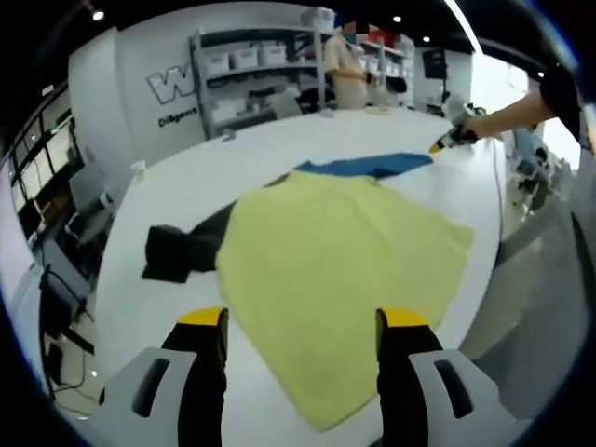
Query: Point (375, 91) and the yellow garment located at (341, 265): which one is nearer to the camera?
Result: The yellow garment located at (341, 265)
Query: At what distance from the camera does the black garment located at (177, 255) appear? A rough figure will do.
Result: 10 inches
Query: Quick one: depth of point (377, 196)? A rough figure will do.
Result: 15 inches
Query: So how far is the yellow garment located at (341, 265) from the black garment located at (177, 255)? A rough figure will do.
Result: 10 inches
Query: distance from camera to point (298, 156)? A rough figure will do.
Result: 22 inches
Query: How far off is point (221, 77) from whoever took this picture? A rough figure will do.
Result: 67 inches
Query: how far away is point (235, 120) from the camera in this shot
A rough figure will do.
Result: 73 inches
